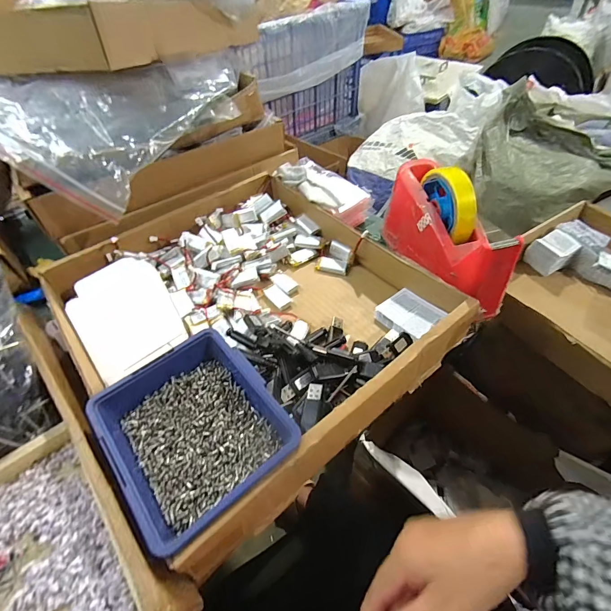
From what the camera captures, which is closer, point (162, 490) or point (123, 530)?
point (123, 530)

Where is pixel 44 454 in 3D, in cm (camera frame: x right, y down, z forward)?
(-23.1, 13.2, 30.8)

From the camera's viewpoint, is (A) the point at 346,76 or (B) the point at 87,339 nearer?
(B) the point at 87,339

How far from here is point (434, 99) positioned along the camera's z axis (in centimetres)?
173.0

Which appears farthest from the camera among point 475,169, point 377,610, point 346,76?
point 346,76

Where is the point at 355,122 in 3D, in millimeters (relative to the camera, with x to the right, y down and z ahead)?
(239, -873, 1659)

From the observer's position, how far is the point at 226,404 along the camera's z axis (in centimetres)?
31.3

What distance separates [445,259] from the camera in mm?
390

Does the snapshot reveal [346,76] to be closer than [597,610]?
No

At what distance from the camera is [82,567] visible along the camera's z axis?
25.3 cm

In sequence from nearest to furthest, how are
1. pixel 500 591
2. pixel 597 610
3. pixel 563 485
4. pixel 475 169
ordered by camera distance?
1. pixel 597 610
2. pixel 500 591
3. pixel 563 485
4. pixel 475 169

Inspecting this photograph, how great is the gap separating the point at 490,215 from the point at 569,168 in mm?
234

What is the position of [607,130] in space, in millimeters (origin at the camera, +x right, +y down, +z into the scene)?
(971, -564, 1119)

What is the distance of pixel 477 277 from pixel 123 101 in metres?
0.461

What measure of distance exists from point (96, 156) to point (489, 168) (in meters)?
1.110

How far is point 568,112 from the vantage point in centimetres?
124.4

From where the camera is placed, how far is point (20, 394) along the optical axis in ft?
1.002

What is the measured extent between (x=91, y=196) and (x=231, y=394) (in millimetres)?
287

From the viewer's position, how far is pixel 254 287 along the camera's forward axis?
17.38 inches

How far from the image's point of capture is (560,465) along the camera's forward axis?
66.8 centimetres

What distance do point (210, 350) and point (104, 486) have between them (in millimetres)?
132

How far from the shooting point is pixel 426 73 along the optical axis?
6.587ft

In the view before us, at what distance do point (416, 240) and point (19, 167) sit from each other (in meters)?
0.460
